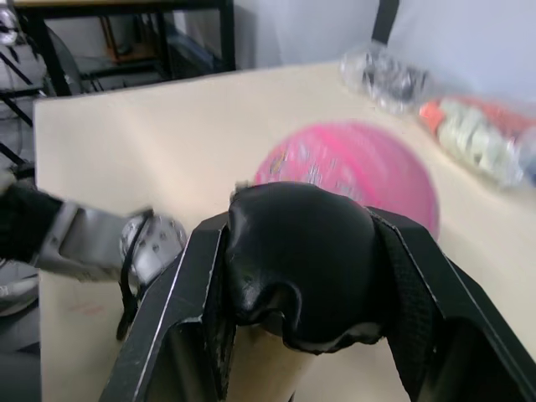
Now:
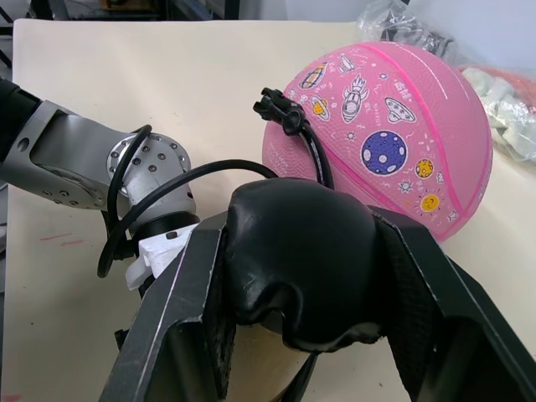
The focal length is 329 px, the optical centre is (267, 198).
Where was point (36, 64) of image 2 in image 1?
[55, 143]
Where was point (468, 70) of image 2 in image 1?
[444, 101]
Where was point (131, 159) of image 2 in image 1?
[137, 242]
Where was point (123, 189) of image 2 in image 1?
[133, 269]
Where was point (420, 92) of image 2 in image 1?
[362, 171]
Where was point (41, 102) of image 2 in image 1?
[65, 204]
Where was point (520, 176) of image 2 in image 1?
[498, 202]
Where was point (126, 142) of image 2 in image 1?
[133, 225]
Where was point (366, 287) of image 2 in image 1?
on the gripper
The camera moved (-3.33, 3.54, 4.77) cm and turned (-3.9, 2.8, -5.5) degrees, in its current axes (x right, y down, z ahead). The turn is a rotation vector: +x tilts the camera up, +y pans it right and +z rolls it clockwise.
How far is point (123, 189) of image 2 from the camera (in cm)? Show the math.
In image 1: (133, 269)
Lens distortion: small
Corrected for the turn = (133, 269) rotated by (3.9, -2.8, 5.5) degrees = (110, 233)
Disparity in y = 233 − 189 = 44 px
Pixels from centre = 233 − 198 = 35 px
Depth = (focal length × move down − pixels from centre × move ahead) / disparity = (329 × 3.54 − 35 × 4.77) / 44 = (1164.66 − 166.95) / 44 = 997.71 / 44 = 22.7 cm
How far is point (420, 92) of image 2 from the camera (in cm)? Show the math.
In image 1: (362, 171)
Lens distortion: small
Corrected for the turn = (362, 171) rotated by (3.9, -2.8, 5.5) degrees = (349, 157)
Disparity in x = 349 − 420 = -71 px
Pixels from centre = 349 − 267 = 82 px
Depth = (focal length × move right − pixels from centre × move ahead) / disparity = (329 × (-3.33) − 82 × 4.77) / (-71) = (-1095.57 − 391.14) / (-71) = -1486.71 / (-71) = 20.9 cm
